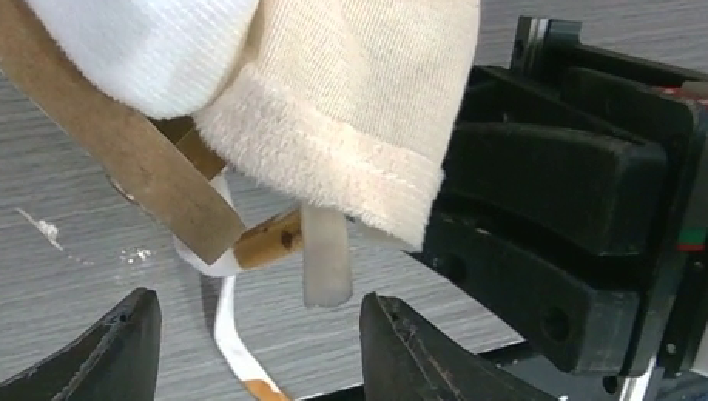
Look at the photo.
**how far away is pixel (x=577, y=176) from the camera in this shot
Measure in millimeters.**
142 millimeters

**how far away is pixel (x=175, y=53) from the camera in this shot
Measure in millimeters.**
112 millimeters

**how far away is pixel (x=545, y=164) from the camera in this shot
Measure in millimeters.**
148 millimeters

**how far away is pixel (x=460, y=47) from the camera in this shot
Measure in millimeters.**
152 millimeters

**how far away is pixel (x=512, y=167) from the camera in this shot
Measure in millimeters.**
155 millimeters

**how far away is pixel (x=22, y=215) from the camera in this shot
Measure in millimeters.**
248 millimeters

